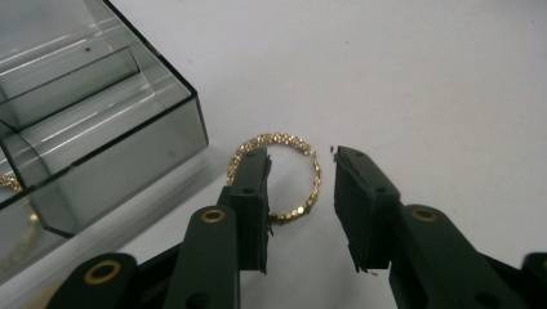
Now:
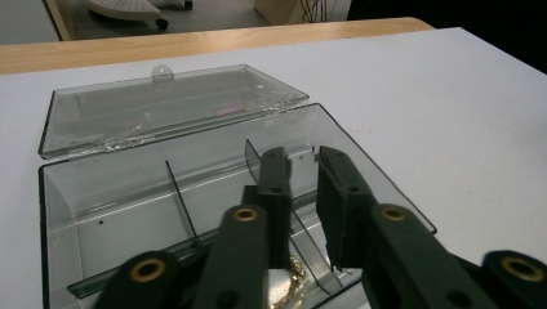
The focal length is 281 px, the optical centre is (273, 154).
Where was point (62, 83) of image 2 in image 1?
out of view
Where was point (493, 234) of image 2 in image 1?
[368, 91]
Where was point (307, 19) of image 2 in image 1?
out of view
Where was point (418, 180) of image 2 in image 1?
[271, 43]
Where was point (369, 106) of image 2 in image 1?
out of view
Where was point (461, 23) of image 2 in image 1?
out of view
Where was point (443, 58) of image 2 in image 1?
out of view
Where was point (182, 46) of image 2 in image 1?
out of view
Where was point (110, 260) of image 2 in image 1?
out of view
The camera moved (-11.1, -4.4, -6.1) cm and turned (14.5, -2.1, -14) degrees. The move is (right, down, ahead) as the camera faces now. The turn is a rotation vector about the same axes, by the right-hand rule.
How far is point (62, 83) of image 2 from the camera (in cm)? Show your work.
Same point in image 1: out of view, so can't triangulate
Depth: about 25.8 cm
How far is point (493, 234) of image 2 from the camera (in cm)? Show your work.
Same point in image 1: (368, 91)
Lens distortion: small
Corrected for the turn = (368, 91) rotated by (-14.5, 2.1, 14) degrees = (382, 188)
Parallax in x = 382 - 493 = -111 px
Pixels from centre = 382 - 273 = 109 px
Depth = (focal length * move right - pixels from centre * move ahead) / parallax = (281 * (-11.1) - 109 * (-6.1)) / (-111) = (-3119.1 - (-664.9)) / (-111) = -2454.2 / (-111) = 22.1 cm
